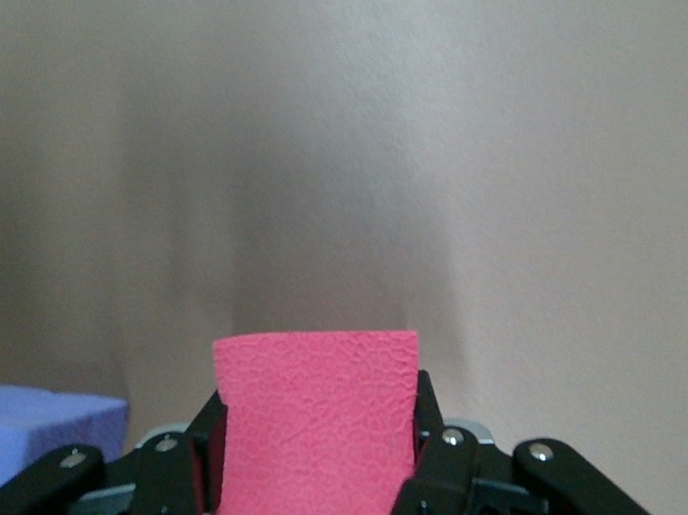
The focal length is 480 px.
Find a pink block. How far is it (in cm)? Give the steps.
Position in the image: (321, 402)
Endpoints: (228, 422), (412, 422)
Size in the image = 412 - 228 = 184 px
Real size ≈ 5.0 cm
Distance from the camera = focal length * real size / size in the image = 480 * 5.0 / 184 = 13.0 cm
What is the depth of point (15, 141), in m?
0.23
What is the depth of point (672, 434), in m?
0.19
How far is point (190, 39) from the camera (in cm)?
23.7
